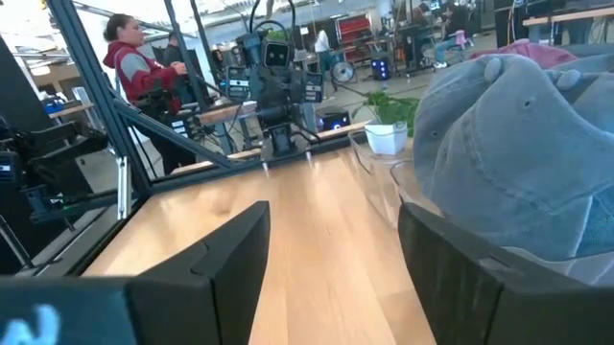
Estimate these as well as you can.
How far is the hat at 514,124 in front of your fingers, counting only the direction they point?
around 9.3 centimetres
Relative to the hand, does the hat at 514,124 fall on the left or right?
right
